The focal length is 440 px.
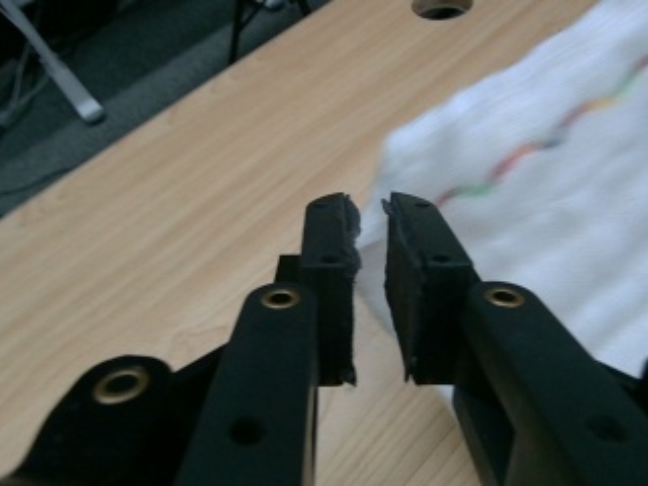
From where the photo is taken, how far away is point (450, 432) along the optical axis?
183mm

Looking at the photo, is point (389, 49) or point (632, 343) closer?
point (632, 343)

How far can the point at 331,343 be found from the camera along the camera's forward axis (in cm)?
8.4

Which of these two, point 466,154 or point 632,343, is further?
point 632,343

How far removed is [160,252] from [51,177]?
4.325 feet

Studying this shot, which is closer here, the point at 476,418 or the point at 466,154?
the point at 476,418

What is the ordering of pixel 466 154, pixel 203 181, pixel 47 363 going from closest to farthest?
pixel 466 154 < pixel 47 363 < pixel 203 181

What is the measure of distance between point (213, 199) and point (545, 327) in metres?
0.242

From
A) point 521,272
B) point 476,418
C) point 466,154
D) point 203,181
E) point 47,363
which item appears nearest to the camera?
point 476,418

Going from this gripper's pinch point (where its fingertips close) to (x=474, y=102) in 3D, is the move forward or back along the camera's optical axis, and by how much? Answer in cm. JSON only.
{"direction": "forward", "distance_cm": 2.6}

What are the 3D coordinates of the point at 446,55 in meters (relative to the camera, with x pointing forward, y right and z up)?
(0.323, 0.091, 0.140)

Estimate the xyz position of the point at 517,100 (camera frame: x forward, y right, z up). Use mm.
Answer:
(146, 65, 48)

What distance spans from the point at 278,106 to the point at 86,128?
1383 mm

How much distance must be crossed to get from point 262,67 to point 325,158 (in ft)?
0.395

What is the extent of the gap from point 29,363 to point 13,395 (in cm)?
1.7

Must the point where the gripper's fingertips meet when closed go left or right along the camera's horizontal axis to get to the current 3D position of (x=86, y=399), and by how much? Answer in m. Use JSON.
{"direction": "left", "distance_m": 0.044}

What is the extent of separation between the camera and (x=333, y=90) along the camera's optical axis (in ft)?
1.056

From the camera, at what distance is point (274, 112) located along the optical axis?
1.047 feet

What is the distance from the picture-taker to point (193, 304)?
0.240 m

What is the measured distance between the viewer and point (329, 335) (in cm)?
8.4

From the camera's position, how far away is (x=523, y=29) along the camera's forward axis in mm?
326

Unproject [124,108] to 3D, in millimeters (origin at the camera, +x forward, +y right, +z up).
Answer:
(1484, -665, 450)

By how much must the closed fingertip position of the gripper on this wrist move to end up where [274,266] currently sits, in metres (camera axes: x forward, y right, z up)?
(0.133, -0.041, -0.011)

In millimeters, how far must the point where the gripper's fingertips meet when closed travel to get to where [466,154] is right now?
49

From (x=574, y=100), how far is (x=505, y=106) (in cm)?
3.2

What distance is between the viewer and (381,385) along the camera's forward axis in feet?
0.653

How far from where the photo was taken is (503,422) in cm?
7.2
